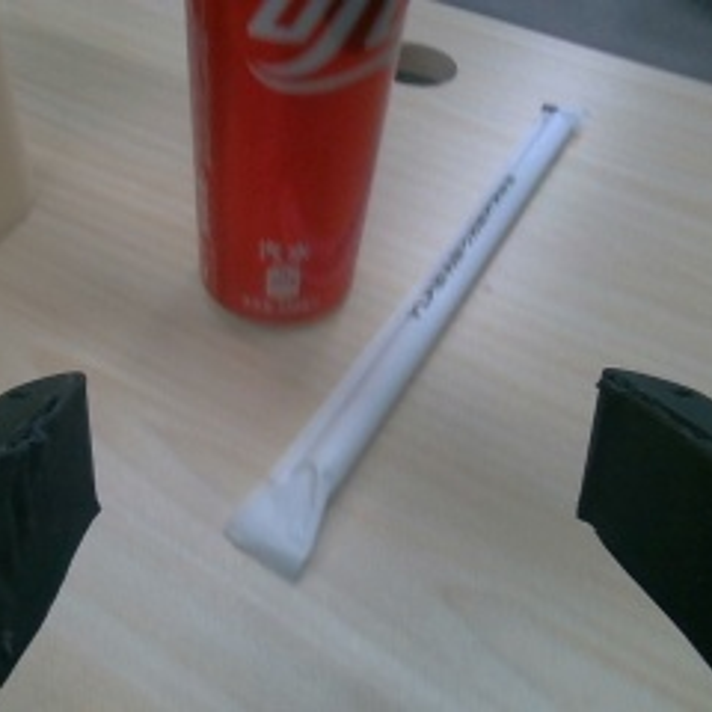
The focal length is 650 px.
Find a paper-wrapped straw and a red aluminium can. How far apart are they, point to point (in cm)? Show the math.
Paper-wrapped straw: at (274, 526), depth ≈ 18.2 cm
Red aluminium can: at (292, 57), depth ≈ 15.1 cm
Difference in the image plane ≈ 11.9 cm
Depth difference = 18.2 − 15.1 = 3.1 cm
Total distance = √(difference in the image plane² + depth difference²) = √(11.9² + 3.1²) = 12.3 cm
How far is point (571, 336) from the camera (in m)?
0.235
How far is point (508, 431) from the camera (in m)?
0.207
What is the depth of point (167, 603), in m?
0.168
